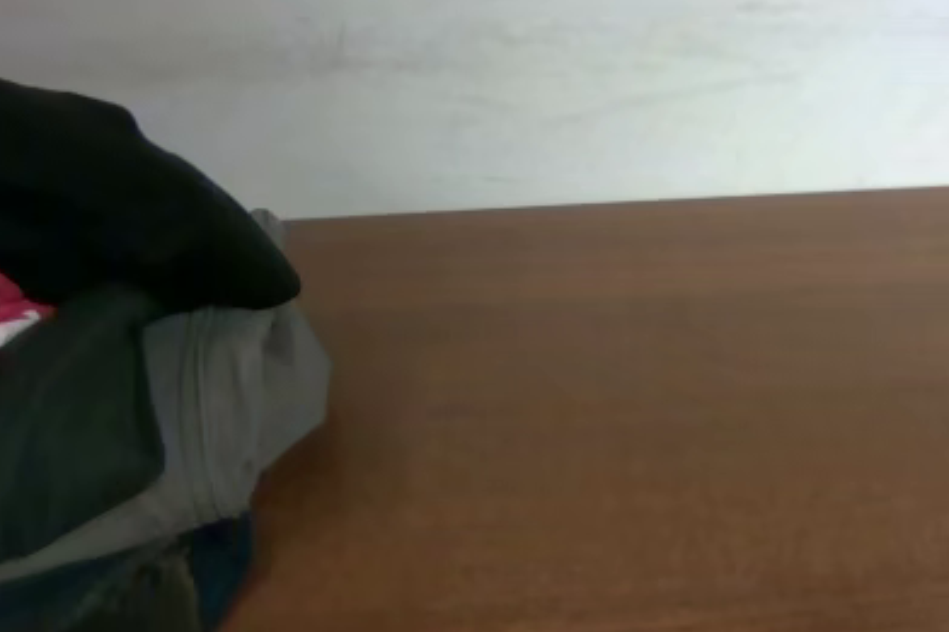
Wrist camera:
Prompt: Measured only along the gripper's pointing direction, how far away from the fingertips is the garment at pixel (238,366)?
Response: In the gripper's forward direction, the gap from the tips to the garment at pixel (238,366) measures 8.0 inches.

Prompt: How far apart sideways are the gripper tips and the garment at pixel (238,366), and in what direction?
Response: The TCP must translate sideways to align with the garment at pixel (238,366), by 5.5 inches left.

